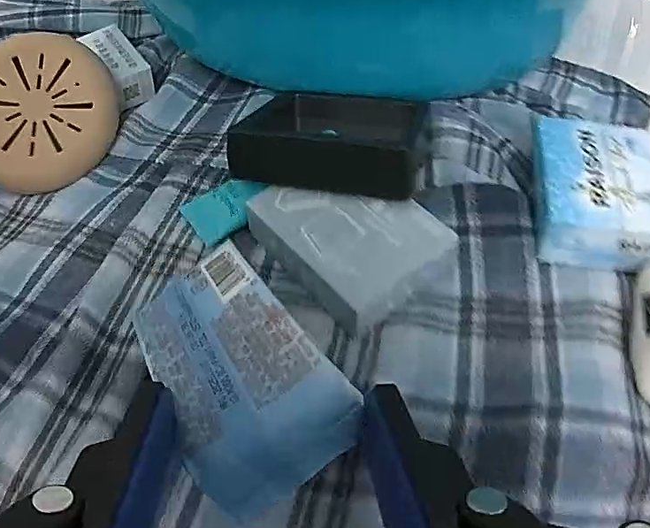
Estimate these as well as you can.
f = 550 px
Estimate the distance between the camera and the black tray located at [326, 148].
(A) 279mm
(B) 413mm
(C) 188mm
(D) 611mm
(C)
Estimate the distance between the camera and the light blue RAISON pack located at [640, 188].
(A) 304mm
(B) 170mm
(B)
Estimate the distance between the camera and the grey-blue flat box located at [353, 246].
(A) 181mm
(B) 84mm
(A)
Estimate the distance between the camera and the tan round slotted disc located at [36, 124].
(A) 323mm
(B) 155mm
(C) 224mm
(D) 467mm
(C)
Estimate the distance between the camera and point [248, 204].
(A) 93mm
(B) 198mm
(B)
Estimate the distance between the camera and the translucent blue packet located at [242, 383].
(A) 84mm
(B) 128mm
(B)
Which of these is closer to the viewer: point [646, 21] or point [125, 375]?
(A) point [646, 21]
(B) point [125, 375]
(B)
